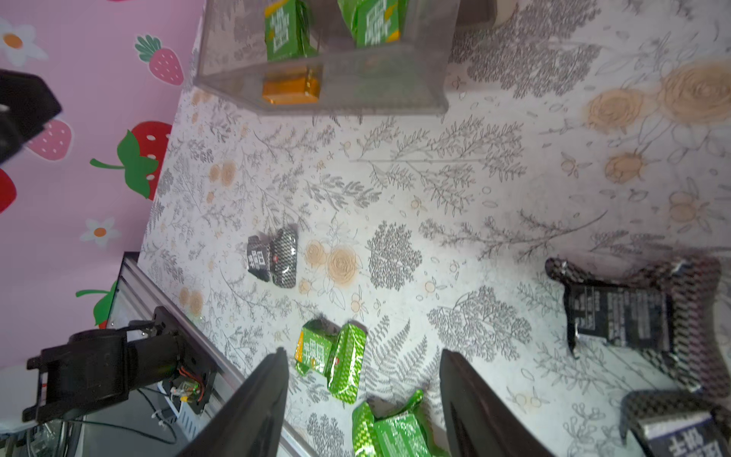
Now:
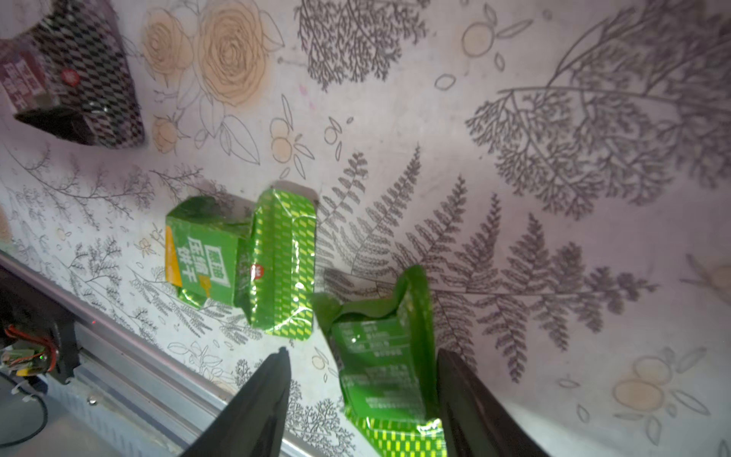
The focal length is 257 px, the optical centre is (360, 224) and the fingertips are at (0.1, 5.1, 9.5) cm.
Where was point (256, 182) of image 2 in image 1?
[341, 317]
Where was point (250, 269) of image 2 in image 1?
[333, 359]
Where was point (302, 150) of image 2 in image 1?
[363, 308]
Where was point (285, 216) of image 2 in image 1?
[352, 336]
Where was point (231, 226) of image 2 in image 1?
[328, 337]
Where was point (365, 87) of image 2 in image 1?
[391, 291]
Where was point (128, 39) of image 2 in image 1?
[300, 247]
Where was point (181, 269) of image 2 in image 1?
[303, 353]
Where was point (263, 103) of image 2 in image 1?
[351, 286]
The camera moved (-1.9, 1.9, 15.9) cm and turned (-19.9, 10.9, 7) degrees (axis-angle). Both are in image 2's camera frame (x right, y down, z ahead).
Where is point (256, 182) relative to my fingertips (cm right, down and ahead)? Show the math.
In image 1: (341, 317)
Lens distortion: small, but non-square pixels can throw off triangulation
Depth ≈ 12.1 cm
Right of the camera ≈ -4.9 cm
Down from the camera ≈ -1.8 cm
From the fingertips = (right, down, depth) - fingertips = (-4.9, -1.8, 12.1) - (0.1, 5.1, 9.5) = (-5.0, -6.9, 2.6) cm
Between the fingers? no
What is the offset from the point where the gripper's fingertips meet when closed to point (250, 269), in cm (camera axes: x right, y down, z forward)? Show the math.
In image 1: (333, 359)
Lens distortion: small, but non-square pixels can throw off triangulation
Depth ≈ 11.7 cm
Right of the camera = (x - centre x) * depth / focal length = (250 - 360) * 11.7 / 257 = -5.0 cm
Down from the camera = (y - centre y) * depth / focal length = (269 - 224) * 11.7 / 257 = 2.0 cm
From the fingertips = (right, down, depth) - fingertips = (-5.0, 2.0, 11.7) - (0.1, 5.1, 9.5) = (-5.1, -3.1, 2.2) cm
Between the fingers? no
